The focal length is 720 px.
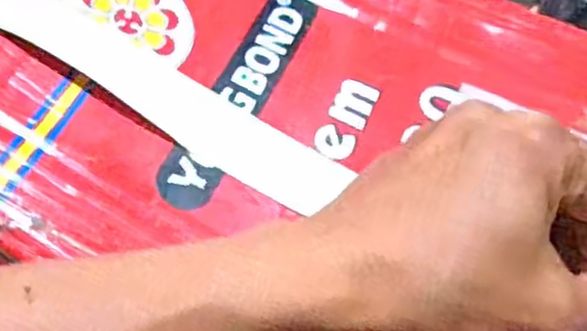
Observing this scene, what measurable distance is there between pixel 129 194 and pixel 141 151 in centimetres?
2.2

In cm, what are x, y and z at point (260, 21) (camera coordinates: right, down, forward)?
(-1.8, -7.4, 37.0)

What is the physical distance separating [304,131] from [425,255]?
0.114 meters

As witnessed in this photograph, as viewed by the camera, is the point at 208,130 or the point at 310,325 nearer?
the point at 310,325

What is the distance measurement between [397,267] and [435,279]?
0.013m

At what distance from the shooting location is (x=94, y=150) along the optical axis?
1.011 feet

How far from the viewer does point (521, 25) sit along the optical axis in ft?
1.287

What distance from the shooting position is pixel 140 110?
32.5cm

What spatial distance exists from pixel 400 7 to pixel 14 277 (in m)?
0.250

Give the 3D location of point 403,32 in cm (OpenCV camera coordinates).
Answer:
(5.4, -6.8, 38.1)

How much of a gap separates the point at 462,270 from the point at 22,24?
216 millimetres

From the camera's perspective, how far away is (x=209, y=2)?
36.7 cm

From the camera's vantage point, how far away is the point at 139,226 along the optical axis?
302 millimetres

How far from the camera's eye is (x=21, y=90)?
0.994 ft

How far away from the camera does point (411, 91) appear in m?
0.367

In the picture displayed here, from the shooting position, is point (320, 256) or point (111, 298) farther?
point (320, 256)

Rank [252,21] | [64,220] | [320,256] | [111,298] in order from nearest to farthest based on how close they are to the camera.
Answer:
[111,298] < [320,256] < [64,220] < [252,21]

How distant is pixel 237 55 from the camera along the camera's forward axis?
0.358 metres

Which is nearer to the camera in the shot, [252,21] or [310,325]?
[310,325]

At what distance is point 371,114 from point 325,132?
25 mm

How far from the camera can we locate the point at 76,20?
1.085 feet

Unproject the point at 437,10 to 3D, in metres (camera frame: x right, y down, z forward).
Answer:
(0.071, -0.080, 0.388)

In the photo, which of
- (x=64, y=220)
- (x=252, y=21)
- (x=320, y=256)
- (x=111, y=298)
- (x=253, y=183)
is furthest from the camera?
(x=252, y=21)
